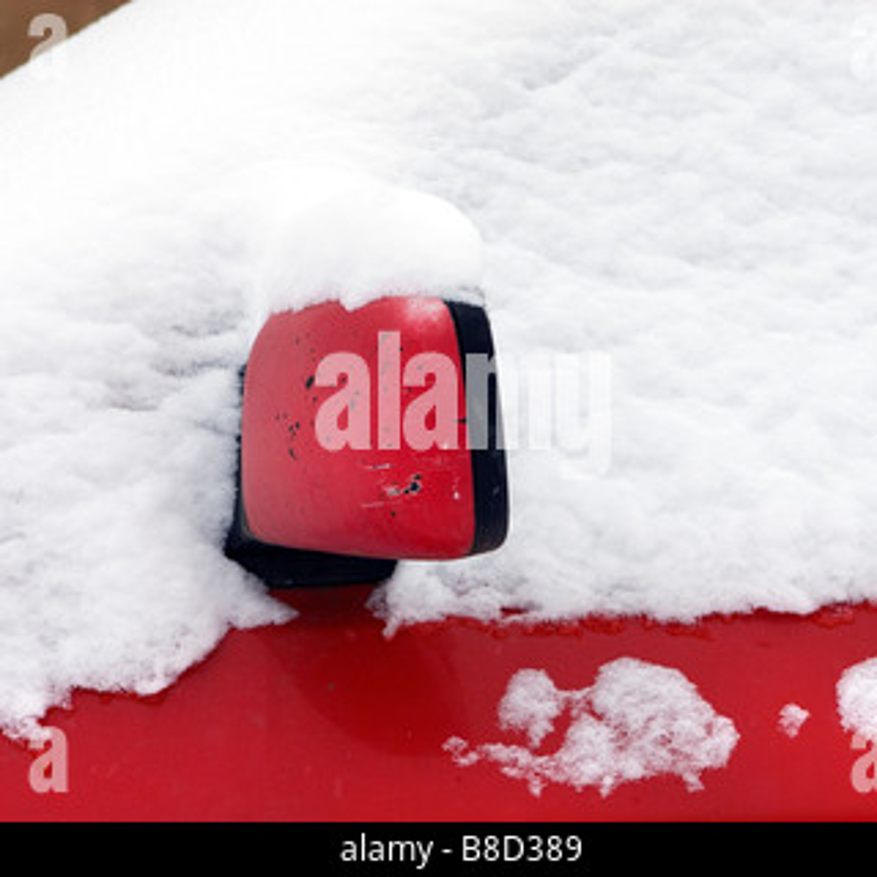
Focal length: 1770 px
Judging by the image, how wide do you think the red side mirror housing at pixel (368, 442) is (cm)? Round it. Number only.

18

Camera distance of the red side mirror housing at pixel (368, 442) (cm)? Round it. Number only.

99

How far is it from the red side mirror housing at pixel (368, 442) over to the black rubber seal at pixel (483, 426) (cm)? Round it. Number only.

7

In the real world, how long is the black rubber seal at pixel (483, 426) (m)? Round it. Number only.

0.14

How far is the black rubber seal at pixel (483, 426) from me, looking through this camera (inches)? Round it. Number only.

39

